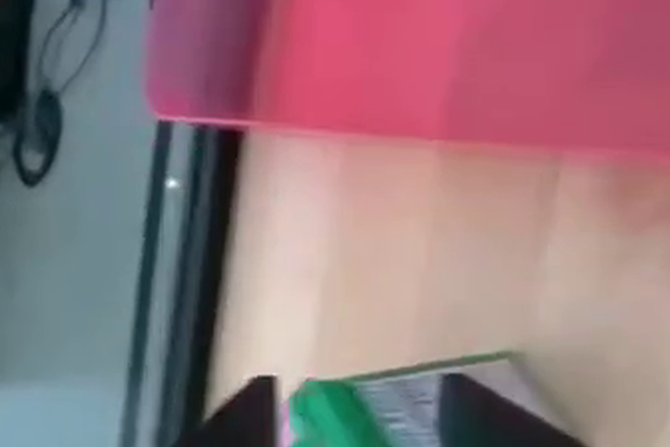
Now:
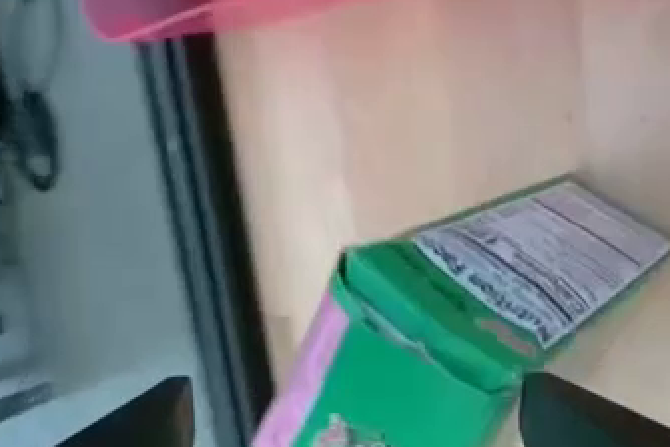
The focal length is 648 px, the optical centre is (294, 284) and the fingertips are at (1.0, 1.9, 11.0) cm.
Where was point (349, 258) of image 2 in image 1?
[310, 385]
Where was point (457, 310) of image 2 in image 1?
out of view
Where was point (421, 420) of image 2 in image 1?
out of view
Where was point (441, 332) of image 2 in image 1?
out of view
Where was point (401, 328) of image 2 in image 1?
out of view
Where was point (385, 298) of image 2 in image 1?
[329, 428]
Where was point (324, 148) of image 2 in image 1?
[310, 257]
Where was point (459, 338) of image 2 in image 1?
out of view
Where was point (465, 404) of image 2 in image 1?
out of view
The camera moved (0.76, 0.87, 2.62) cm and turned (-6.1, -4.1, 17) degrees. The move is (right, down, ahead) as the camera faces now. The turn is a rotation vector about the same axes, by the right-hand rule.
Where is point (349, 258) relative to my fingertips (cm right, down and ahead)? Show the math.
In image 1: (310, 385)
Lens distortion: small
With the camera's turn undone = (310, 385) rotated by (6.1, 4.1, -17) degrees = (374, 301)
Parallax in y = 301 - 258 = 43 px
Pixels from centre = 301 - 284 = 17 px
Depth = (focal length * move down - pixels from centre * move ahead) / parallax = (648 * 0.87 - 17 * 2.62) / 43 = (563.76 - 44.54) / 43 = 519.22 / 43 = 12.1 cm
Right of the camera = (x - centre x) * depth / focal length = (349 - 294) * 12.1 / 648 = 1.0 cm
Down from the camera = (y - centre y) * depth / focal length = (258 - 284) * 12.1 / 648 = -0.5 cm
Offset = (right, down, depth) - fingertips = (1.0, -0.5, 12.1) - (1.0, 1.9, 11.0) = (0.0, -2.4, 1.1) cm
Between the fingers? no
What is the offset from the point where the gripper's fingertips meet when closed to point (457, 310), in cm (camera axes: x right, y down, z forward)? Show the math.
In image 1: out of view, so can't triangulate
Depth by eye ≈ 11.0 cm
Right of the camera = (x - centre x) * depth / focal length = (457 - 294) * 11.0 / 648 = 2.8 cm
Down from the camera = (y - centre y) * depth / focal length = (310 - 284) * 11.0 / 648 = 0.4 cm
Offset = (right, down, depth) - fingertips = (2.8, 0.4, 11.0) - (1.0, 1.9, 11.0) = (1.8, -1.5, 0.0) cm
Between the fingers? maybe
